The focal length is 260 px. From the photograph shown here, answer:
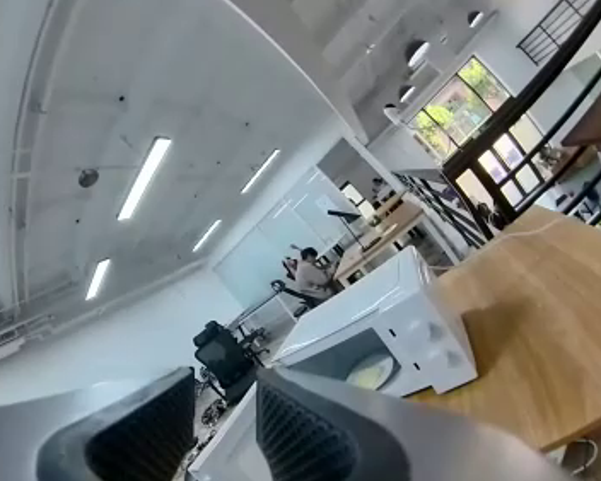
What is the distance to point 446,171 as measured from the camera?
1.26 meters

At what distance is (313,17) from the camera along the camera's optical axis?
3330 millimetres

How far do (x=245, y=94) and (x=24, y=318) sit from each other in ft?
18.19

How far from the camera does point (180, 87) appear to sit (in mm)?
2762

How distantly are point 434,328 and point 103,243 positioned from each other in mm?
5096

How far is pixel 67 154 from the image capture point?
2.03 m

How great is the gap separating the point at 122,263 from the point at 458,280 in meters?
6.18

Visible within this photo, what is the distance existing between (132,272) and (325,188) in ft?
15.88

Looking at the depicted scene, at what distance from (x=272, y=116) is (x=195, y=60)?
276.7cm

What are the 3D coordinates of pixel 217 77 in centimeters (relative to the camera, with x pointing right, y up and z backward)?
(-103.3, 231.1, -314.7)

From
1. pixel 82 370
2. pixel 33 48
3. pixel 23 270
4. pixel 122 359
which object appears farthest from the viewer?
pixel 122 359

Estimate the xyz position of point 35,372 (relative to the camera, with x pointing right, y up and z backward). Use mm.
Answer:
(-4616, -2486, -2704)

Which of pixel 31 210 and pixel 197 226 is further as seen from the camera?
pixel 197 226

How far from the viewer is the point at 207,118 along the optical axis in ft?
12.22

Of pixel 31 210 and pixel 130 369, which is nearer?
pixel 31 210

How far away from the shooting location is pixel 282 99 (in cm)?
496.3

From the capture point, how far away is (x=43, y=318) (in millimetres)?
2990

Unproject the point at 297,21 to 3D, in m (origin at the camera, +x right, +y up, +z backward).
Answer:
(0.063, 1.269, -1.278)

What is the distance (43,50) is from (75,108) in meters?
0.84

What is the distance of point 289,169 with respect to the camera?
5925mm

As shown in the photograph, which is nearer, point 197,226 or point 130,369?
point 130,369

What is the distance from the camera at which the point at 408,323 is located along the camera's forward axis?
49.9cm

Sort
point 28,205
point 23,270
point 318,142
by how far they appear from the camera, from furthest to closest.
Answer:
point 318,142, point 23,270, point 28,205
